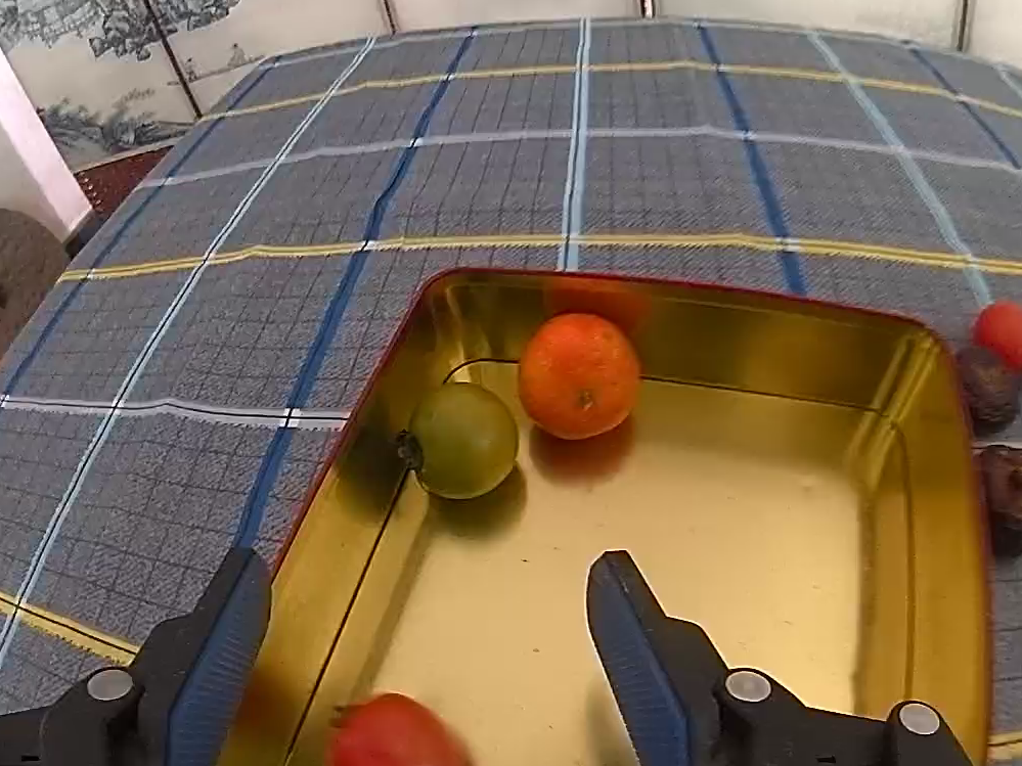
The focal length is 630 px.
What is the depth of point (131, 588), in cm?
21.4
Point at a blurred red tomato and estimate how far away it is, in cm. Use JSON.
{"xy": [400, 753], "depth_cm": 13.5}
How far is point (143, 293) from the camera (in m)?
0.34
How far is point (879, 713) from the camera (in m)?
0.13
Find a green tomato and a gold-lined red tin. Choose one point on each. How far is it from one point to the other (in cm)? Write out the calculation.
Green tomato: at (467, 441), depth ≈ 18.6 cm
Gold-lined red tin: at (925, 604), depth ≈ 12.8 cm
Difference in the image plane ≈ 13.6 cm
Depth difference = 18.6 - 12.8 = 5.8 cm
Straight-line distance = √(difference in the image plane² + depth difference²) = √(13.6² + 5.8²) = 14.8 cm
